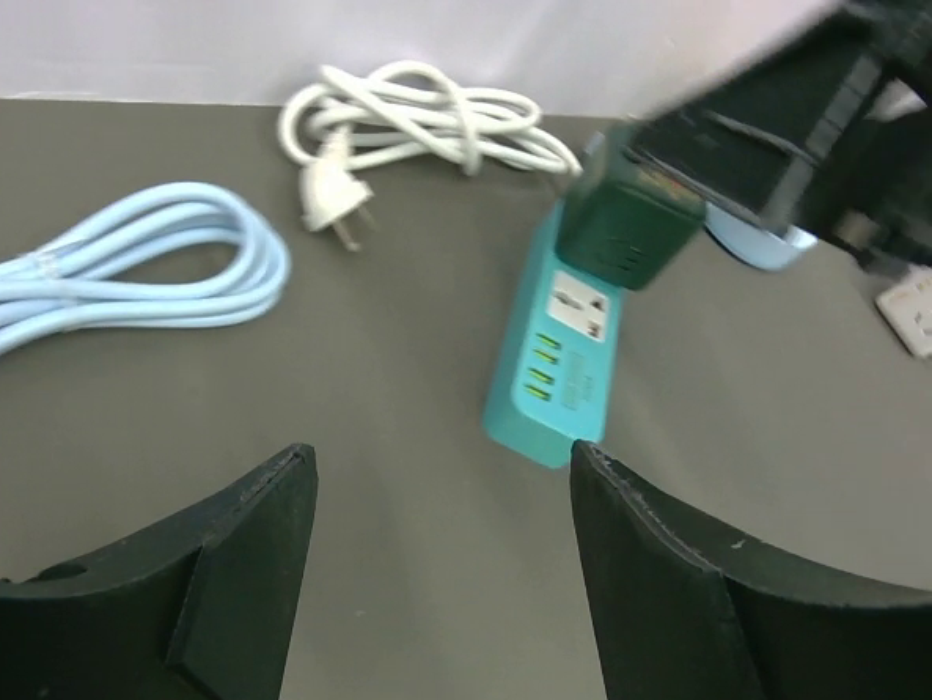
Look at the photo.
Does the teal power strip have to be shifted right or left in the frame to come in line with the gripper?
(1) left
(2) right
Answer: 1
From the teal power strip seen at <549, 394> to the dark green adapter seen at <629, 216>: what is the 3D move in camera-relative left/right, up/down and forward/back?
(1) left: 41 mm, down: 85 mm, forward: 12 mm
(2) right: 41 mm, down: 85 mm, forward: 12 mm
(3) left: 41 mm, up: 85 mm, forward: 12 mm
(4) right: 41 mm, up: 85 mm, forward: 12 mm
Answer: 4
